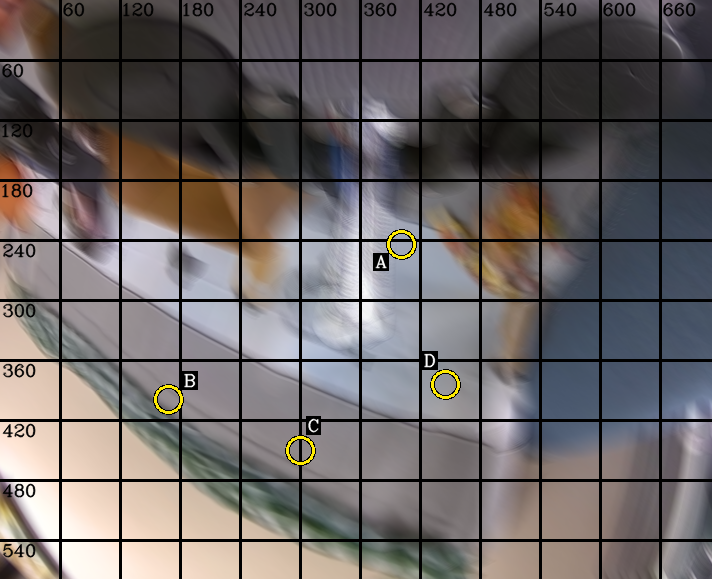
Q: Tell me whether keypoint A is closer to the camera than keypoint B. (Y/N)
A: Y
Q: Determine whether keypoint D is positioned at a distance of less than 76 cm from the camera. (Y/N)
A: Y
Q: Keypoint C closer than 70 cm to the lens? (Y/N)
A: Y
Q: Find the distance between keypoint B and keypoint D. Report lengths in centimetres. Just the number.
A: 49.2
